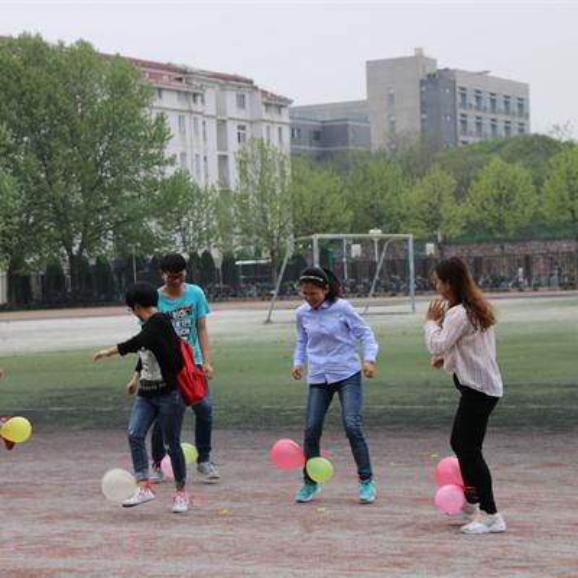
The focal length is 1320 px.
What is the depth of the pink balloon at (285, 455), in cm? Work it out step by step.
Edge pixels: (270, 453), (303, 453)
Physical span ≈ 24.7 cm
Apparent span = 303 − 270 = 33 px
Depth = focal length × physical span / apparent span = 1320 × 24.7 / 33 = 988.0 cm
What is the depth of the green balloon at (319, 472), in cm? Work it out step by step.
Edge pixels: (305, 470), (334, 470)
Physical span ≈ 20.2 cm
Apparent span = 334 − 305 = 29 px
Depth = focal length × physical span / apparent span = 1320 × 20.2 / 29 = 919.4 cm
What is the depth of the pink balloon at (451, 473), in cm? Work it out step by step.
Edge pixels: (449, 455), (449, 485)
Physical span ≈ 19.7 cm
Apparent span = 485 − 455 = 30 px
Depth = focal length × physical span / apparent span = 1320 × 19.7 / 30 = 866.8 cm
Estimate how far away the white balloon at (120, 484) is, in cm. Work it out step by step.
Edge pixels: (119, 467), (119, 504)
Physical span ≈ 26.0 cm
Apparent span = 504 − 467 = 37 px
Depth = focal length × physical span / apparent span = 1320 × 26.0 / 37 = 927.6 cm
